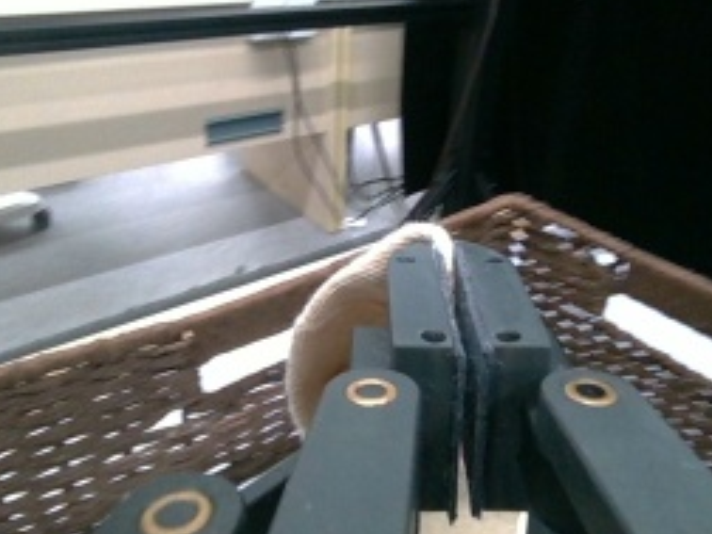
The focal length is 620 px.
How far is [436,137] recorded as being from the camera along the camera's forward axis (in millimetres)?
1676

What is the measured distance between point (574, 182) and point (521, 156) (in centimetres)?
16.2

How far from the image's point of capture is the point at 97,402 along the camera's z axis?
28.0 centimetres

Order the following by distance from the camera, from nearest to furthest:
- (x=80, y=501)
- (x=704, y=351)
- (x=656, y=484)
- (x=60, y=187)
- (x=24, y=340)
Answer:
(x=656, y=484)
(x=80, y=501)
(x=704, y=351)
(x=24, y=340)
(x=60, y=187)

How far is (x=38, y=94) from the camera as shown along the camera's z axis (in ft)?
4.228

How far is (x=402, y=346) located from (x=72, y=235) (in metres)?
1.914

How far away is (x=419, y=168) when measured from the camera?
1.744 m

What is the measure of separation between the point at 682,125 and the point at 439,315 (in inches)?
57.31

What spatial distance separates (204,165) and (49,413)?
2.105m

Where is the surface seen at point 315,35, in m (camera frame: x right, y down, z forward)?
(-0.105, -0.599, 1.582)

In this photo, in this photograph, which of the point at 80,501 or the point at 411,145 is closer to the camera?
the point at 80,501

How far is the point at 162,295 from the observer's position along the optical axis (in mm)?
1564

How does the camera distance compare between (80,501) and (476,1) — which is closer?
(80,501)

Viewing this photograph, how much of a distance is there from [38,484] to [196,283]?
1368 millimetres

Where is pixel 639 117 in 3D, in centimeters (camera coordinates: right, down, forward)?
(66.5, -35.1, 140.1)

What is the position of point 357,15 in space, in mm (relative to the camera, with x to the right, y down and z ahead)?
(4, -569, 1380)

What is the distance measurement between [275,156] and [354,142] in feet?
1.001

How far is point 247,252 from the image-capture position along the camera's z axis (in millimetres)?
1756

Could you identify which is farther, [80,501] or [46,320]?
[46,320]

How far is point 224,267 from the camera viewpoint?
168.4cm

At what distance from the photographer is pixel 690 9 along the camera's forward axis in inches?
48.65

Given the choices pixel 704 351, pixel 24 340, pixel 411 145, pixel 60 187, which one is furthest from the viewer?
pixel 60 187

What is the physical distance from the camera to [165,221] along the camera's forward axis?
6.205ft
